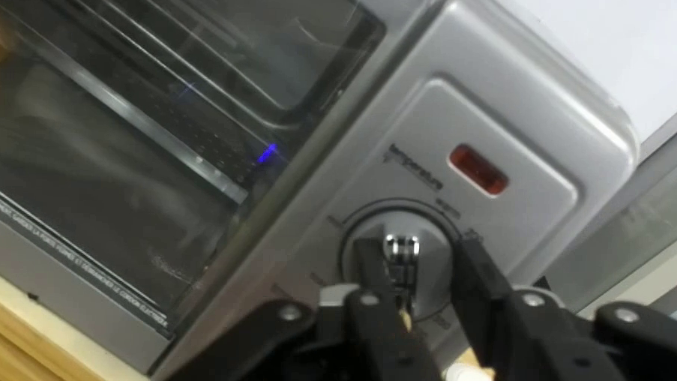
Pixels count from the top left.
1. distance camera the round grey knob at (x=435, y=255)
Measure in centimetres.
17.3
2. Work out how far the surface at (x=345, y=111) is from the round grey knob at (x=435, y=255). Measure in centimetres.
5.3
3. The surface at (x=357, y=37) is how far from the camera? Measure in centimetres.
17.8
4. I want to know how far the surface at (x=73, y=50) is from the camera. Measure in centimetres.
29.2
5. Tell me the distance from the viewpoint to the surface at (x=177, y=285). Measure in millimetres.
216
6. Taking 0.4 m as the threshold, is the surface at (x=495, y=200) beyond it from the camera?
nope
